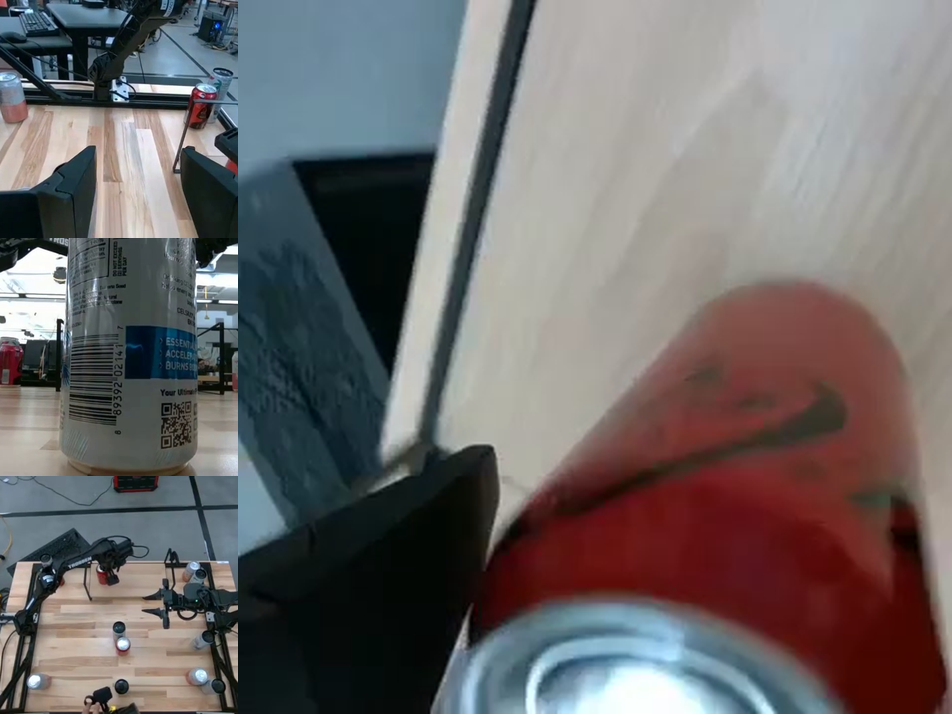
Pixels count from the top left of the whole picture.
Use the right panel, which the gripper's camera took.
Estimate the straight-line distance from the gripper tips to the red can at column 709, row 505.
3.2cm, roughly.

